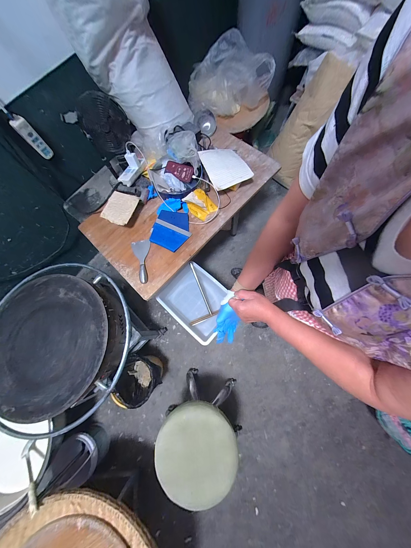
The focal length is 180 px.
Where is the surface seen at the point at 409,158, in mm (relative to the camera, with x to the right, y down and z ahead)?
(177, -101, 152)

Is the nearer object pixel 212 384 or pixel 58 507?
pixel 58 507

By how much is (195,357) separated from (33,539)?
91.2 cm

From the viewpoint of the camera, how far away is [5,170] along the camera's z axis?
77.7 centimetres

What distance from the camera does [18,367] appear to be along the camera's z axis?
0.719 metres

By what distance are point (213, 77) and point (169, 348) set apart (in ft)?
5.877

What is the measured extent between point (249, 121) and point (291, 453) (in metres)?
2.064

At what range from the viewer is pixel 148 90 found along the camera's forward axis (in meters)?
0.830

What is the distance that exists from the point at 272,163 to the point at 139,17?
73.9cm

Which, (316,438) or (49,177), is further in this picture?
(316,438)

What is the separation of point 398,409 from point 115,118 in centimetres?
130.5

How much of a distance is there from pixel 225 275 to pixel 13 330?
1.186 meters

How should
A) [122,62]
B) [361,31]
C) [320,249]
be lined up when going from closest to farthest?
[320,249] → [122,62] → [361,31]

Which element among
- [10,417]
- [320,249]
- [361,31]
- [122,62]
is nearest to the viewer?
[320,249]

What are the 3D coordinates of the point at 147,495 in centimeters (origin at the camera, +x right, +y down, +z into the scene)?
(-31.3, 119.2, 94.3)

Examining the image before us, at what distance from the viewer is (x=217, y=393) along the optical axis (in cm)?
108.4

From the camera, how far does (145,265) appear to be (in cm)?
82.0

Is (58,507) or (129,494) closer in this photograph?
(58,507)

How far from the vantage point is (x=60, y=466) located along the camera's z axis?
0.930 metres

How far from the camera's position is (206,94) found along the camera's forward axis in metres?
1.123

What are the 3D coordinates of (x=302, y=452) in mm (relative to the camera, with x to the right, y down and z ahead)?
(567, 1037, 1020)

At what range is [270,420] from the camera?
107.1 cm

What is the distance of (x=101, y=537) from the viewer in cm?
66.6
